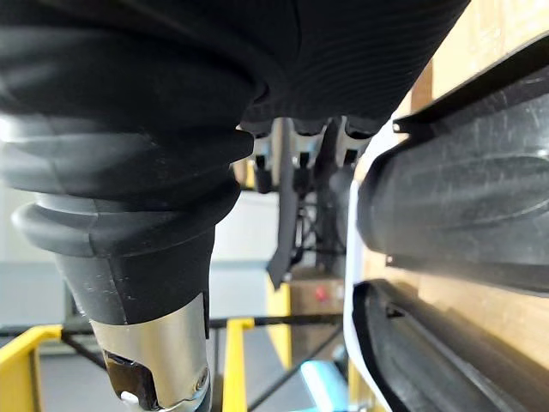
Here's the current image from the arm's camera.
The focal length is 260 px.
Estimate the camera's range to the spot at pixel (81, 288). approx. 6.4 cm
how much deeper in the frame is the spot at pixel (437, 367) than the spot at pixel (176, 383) approx. 11.4 cm
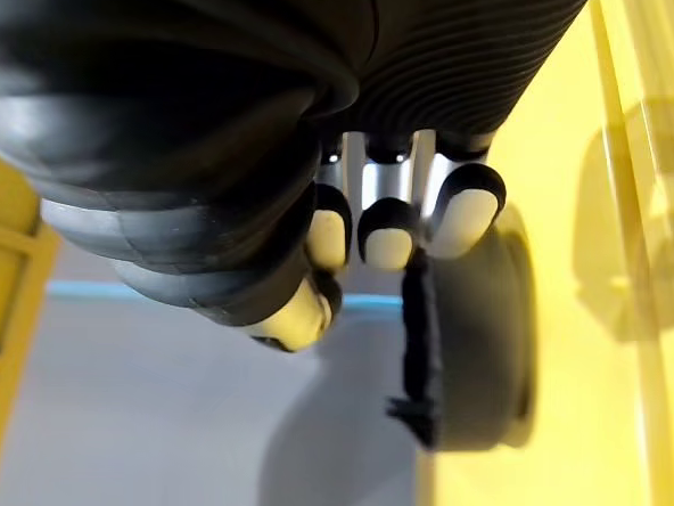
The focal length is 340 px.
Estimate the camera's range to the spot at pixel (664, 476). approx. 12.4 cm
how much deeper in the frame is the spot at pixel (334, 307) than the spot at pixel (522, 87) approx. 4.2 cm
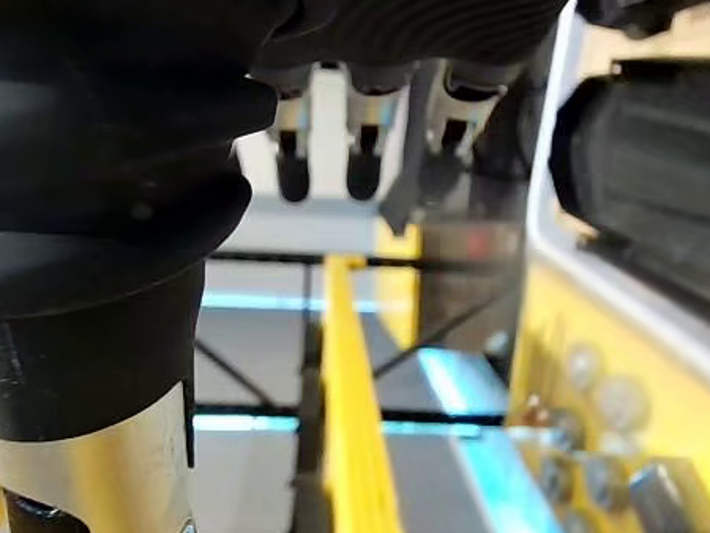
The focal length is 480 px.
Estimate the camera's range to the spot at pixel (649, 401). approx. 75.5 cm
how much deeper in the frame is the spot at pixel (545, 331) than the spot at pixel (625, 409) approx. 24.6 cm
